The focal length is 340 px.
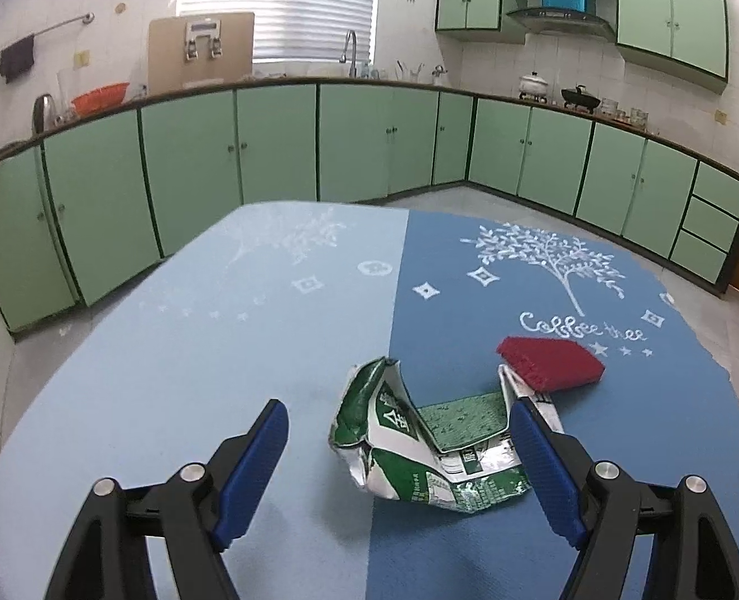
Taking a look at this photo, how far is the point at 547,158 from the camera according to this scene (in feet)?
6.35

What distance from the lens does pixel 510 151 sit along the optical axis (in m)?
2.13

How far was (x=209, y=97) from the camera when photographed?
114.5cm

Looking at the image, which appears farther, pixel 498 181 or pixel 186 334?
pixel 498 181

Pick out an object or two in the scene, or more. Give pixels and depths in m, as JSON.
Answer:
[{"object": "tablecloth", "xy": [243, 354], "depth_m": 0.225}]

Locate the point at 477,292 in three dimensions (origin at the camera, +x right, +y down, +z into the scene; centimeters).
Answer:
(9.5, -0.7, 29.3)

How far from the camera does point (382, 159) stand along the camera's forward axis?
1912mm

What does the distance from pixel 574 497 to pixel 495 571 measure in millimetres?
87

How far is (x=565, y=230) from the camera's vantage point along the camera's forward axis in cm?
185.6

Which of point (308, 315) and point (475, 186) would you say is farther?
point (475, 186)

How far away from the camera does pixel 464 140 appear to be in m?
2.31

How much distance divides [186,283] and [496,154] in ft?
8.07

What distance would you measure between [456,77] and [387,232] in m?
3.03

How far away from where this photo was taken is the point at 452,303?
28.0 cm

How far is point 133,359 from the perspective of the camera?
0.21 metres

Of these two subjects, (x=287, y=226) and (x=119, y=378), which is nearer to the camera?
(x=119, y=378)

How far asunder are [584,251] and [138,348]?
504mm

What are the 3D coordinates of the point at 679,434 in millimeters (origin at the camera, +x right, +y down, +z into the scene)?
(214, 93, 149)
